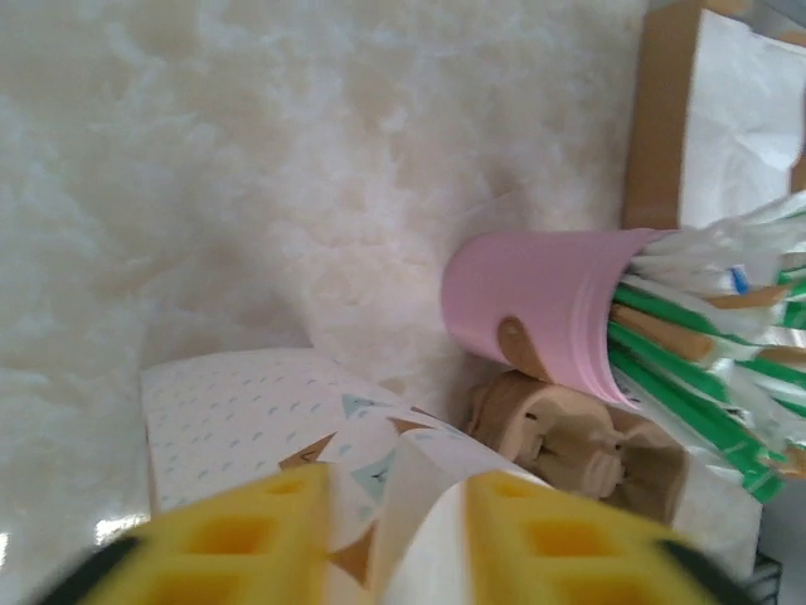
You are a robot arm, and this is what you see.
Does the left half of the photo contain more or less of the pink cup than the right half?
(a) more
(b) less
b
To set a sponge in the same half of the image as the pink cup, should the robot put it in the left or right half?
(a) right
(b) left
a
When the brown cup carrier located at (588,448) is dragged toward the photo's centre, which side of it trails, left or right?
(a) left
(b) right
b
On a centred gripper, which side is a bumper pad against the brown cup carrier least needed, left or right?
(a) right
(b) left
b
